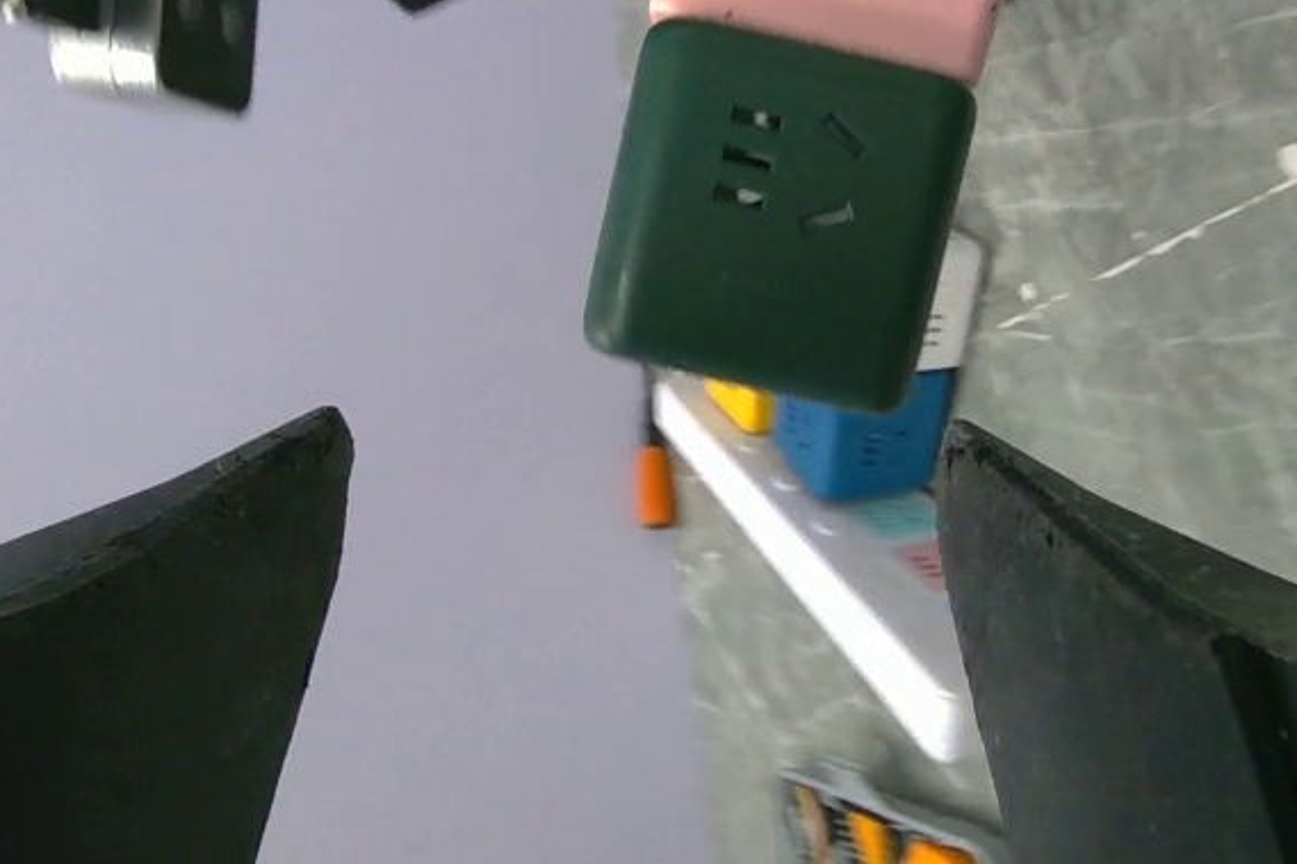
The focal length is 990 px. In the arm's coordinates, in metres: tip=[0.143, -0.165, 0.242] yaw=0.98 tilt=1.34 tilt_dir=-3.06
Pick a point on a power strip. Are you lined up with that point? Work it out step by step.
Power strip: pixel (851, 555)
Spot straight below the gripper: (887, 428)
Gap right in the picture ≈ -0.216 m
Gap up in the picture ≈ -0.084 m
Picture right, in the arm's axes = (cos(yaw), sin(yaw)) = (cos(0.98), sin(0.98)) = (0.557, 0.830)
Picture up, in the arm's axes = (-sin(yaw), cos(yaw)) = (-0.830, 0.557)
Move = gap right * picture right + gap up * picture up = -0.216 * (0.557, 0.830) + (-0.084) * (-0.830, 0.557) = (-0.051, -0.226) m
New position = tip + move = (0.143, -0.165) + (-0.051, -0.226) = (0.092, -0.391) m
Distance to move = sqrt((-0.051)^2 + (-0.226)^2) = 0.232 m
Lined up (within 0.02 m)? 0.232 >= 0.02, so no
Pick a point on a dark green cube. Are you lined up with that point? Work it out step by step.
Dark green cube: pixel (796, 140)
Spot straight below the gripper: (887, 428)
Gap right in the picture ≈ -0.004 m
Gap up in the picture ≈ 0.047 m
Picture right, in the arm's axes = (cos(yaw), sin(yaw)) = (cos(0.98), sin(0.98)) = (0.557, 0.830)
Picture up, in the arm's axes = (-sin(yaw), cos(yaw)) = (-0.830, 0.557)
Move = gap right * picture right + gap up * picture up = -0.004 * (0.557, 0.830) + 0.047 * (-0.830, 0.557) = (-0.041, 0.023) m
New position = tip + move = (0.143, -0.165) + (-0.041, 0.023) = (0.102, -0.142) m
Distance to move = sqrt((-0.041)^2 + 0.023^2) = 0.047 m
Lined up (within 0.02 m)? 0.047 >= 0.02, so no
